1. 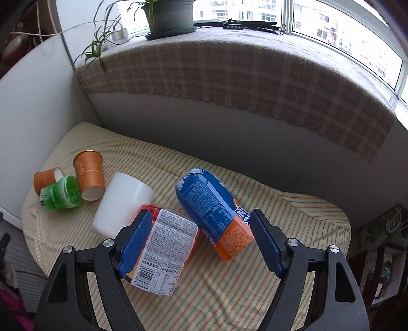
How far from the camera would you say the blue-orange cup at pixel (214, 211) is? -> It's roughly 17.7 centimeters from the lens.
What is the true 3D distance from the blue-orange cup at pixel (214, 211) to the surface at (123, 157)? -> I'd say 24.5 centimeters.
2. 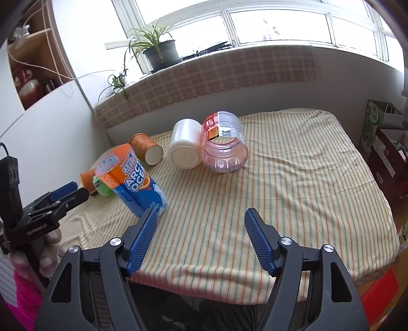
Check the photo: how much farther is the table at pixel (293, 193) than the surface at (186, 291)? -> Something like 4.6 centimeters.
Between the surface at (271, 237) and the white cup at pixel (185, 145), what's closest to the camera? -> The surface at (271, 237) is closer.
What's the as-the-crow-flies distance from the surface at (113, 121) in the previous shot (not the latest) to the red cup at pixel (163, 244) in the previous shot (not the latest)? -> Just about 57.1 centimeters.
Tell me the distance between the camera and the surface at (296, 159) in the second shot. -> It's 24.4 centimeters away.
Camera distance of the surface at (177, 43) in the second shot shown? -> Its depth is about 94.6 centimeters.
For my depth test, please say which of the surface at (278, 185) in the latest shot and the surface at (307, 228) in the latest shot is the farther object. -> The surface at (278, 185) in the latest shot is more distant.
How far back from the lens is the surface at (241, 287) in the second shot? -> The surface at (241, 287) in the second shot sits about 13.9 centimeters away.
